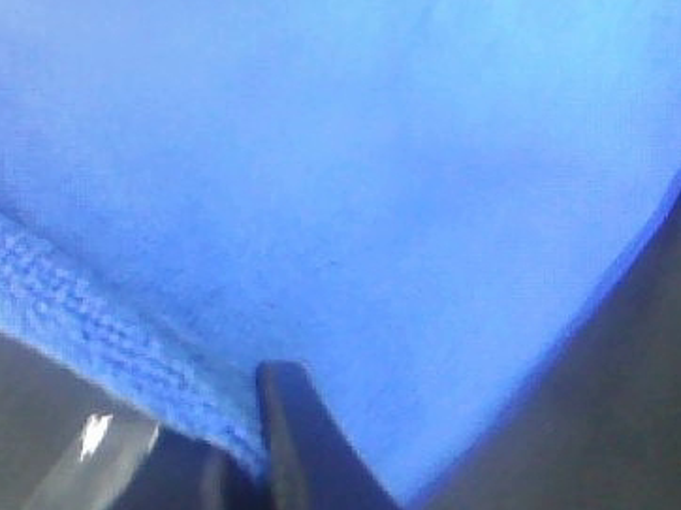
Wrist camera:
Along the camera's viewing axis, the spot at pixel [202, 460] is 92 mm out.
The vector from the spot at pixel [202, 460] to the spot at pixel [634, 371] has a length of 367 mm.
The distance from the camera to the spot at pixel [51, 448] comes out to 448 mm.
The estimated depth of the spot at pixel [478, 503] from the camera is 429 mm.
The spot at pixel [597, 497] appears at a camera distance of 426 mm.
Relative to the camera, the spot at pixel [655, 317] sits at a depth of 432 mm.
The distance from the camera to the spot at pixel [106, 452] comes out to 444 mm.
